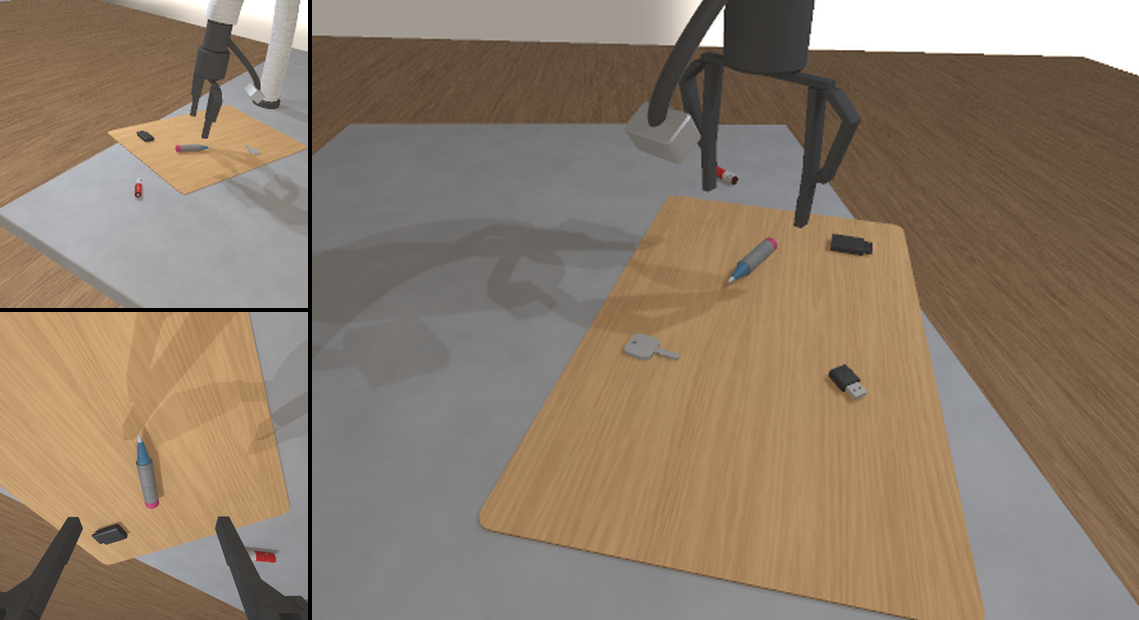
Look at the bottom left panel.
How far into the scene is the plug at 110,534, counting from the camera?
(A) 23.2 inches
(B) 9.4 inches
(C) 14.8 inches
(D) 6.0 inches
B
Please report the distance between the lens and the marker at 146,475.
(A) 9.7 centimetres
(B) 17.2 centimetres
B
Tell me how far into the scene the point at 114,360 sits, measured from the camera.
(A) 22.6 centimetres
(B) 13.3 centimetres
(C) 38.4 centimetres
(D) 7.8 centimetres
B
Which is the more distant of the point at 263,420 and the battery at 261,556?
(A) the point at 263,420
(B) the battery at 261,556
B
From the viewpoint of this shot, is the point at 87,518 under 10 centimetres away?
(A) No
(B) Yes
A
